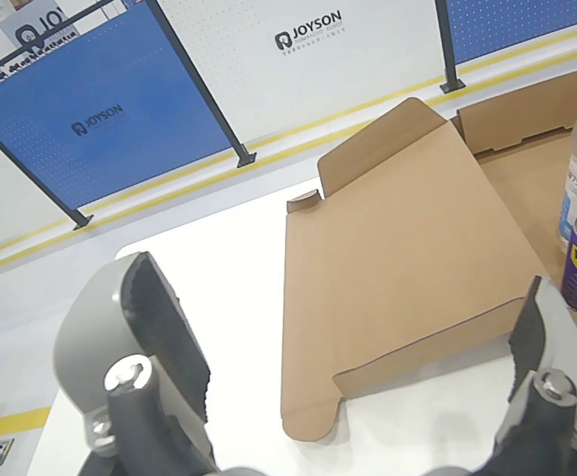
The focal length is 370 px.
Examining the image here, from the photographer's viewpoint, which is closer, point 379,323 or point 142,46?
point 379,323

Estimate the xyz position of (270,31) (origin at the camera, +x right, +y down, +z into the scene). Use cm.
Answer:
(-10.0, -118.4, 216.4)

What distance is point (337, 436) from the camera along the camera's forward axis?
0.313 metres

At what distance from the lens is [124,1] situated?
2.308 metres

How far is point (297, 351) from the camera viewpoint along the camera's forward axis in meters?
0.384

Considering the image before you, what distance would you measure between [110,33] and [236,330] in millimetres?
2381

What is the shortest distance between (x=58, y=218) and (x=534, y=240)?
11.713 ft

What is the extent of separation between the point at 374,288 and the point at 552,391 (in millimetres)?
304

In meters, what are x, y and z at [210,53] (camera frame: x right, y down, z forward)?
(-0.455, -1.088, 2.262)

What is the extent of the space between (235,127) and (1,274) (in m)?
2.173

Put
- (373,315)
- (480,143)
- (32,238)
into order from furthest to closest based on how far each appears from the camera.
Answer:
(32,238), (480,143), (373,315)

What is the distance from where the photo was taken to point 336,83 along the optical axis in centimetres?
234.8

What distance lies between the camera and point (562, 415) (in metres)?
0.065

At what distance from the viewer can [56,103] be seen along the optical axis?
2.510 metres

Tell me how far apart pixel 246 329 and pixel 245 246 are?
0.492ft

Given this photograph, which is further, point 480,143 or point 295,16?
point 295,16

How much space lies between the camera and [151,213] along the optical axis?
8.776 feet

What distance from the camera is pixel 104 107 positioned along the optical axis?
2515 millimetres

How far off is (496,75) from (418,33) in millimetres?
557

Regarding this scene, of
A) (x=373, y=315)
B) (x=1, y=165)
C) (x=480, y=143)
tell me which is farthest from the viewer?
(x=1, y=165)

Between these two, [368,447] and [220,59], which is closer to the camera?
[368,447]

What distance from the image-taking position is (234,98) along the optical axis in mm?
2439

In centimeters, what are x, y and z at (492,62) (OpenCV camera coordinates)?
(133.5, -116.2, 226.5)
